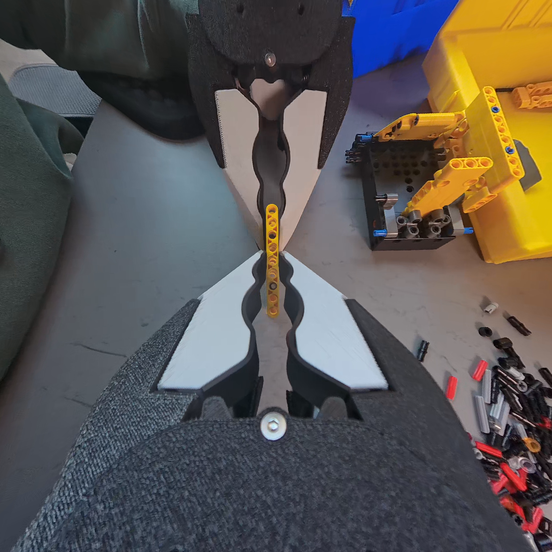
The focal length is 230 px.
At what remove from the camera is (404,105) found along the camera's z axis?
244mm

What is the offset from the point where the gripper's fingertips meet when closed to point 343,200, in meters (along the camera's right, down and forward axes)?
(0.063, -0.056, 0.063)

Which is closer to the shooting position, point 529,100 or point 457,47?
point 457,47

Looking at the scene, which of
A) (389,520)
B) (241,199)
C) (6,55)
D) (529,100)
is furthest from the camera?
(6,55)

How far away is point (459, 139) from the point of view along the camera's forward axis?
182 mm

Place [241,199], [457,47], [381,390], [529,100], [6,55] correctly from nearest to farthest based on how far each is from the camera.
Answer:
[381,390] < [241,199] < [457,47] < [529,100] < [6,55]

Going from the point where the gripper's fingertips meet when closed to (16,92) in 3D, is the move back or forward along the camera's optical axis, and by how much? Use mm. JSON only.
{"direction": "forward", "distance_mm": 176}

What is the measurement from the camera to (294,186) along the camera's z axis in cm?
15.3

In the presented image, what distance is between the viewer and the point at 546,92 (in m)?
0.23

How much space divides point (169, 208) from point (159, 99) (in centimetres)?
11.1

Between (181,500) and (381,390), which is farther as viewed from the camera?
(381,390)

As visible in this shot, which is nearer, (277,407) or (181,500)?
(181,500)

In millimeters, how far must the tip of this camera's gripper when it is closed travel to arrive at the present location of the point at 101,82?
269

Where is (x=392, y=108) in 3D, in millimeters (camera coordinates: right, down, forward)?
(122, -176, 243)

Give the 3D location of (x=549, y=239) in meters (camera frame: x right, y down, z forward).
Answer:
(0.234, -0.031, 0.198)

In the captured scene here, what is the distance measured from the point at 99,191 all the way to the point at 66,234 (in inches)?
1.92

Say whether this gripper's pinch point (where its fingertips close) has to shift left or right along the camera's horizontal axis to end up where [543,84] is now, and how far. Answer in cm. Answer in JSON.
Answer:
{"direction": "right", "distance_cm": 26.7}

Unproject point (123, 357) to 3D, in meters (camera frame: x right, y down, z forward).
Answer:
(-0.119, 0.064, 0.181)

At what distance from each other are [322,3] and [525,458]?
0.30 metres

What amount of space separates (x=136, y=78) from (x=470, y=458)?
1.128 ft

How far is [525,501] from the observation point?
0.15 meters

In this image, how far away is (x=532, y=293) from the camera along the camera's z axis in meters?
0.19

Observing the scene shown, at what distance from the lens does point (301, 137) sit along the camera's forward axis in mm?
142

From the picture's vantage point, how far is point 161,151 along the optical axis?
0.755 feet

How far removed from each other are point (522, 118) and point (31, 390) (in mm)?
501

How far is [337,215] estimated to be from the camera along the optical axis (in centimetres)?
21.2

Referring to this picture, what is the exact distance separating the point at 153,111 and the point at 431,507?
307 millimetres
